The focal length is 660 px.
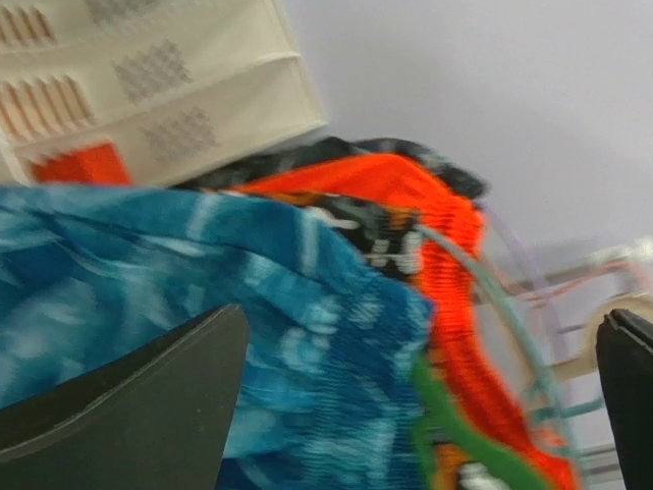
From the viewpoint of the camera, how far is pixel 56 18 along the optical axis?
31.82 inches

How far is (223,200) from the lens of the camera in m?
0.342

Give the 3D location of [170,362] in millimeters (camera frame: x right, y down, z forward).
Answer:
(-26, 20, 115)

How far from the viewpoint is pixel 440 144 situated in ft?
2.360

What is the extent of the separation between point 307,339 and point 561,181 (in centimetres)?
44.9

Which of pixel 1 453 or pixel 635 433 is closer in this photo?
pixel 1 453

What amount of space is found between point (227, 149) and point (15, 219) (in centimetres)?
45.1

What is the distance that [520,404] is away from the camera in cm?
46.3

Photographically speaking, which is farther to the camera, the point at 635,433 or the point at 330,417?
the point at 330,417

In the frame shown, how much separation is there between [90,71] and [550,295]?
58.1cm

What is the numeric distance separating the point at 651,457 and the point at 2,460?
98 mm

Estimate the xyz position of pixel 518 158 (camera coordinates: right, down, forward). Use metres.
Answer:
(0.209, -0.094, 0.695)

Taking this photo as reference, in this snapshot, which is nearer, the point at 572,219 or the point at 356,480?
the point at 356,480

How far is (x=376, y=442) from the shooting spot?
350mm

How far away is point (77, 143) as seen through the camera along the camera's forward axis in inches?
29.26

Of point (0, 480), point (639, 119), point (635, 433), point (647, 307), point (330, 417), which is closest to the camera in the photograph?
point (0, 480)

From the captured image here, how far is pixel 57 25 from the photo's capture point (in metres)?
0.810

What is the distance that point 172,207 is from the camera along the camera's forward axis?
1.132 ft

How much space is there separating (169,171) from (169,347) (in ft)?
2.378

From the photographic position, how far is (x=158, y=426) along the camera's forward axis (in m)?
0.109

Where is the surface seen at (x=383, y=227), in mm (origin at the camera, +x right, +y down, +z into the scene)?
(40, -12, 452)

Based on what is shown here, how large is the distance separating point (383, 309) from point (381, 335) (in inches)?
0.55

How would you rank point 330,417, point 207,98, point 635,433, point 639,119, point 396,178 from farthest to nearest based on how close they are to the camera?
point 207,98, point 639,119, point 396,178, point 330,417, point 635,433
